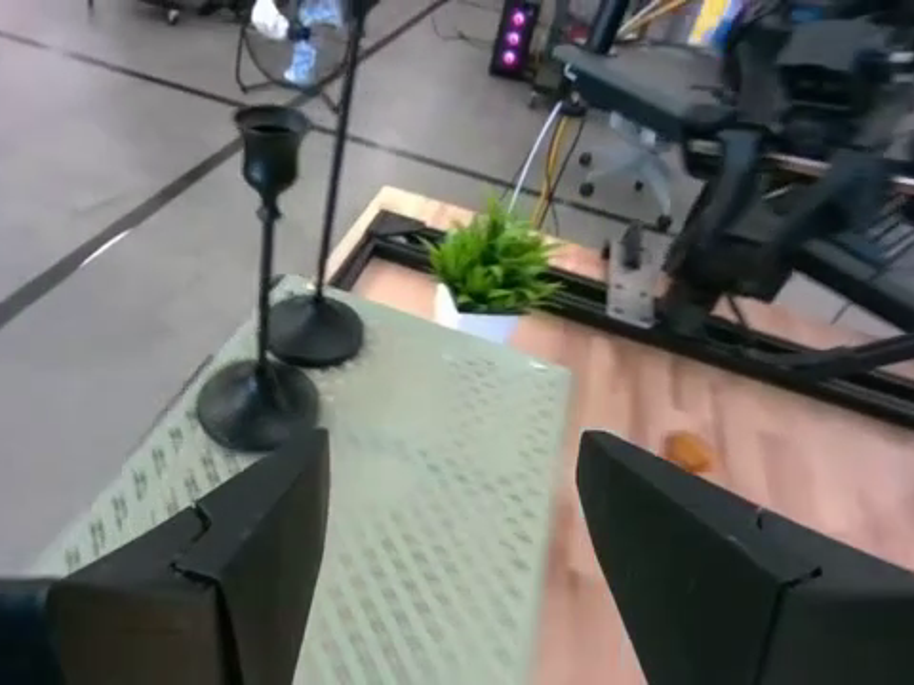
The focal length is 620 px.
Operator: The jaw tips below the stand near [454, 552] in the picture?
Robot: No.
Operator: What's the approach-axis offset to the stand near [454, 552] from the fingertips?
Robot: Roughly 16.0 centimeters.
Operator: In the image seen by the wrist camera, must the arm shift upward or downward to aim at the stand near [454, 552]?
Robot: Down.
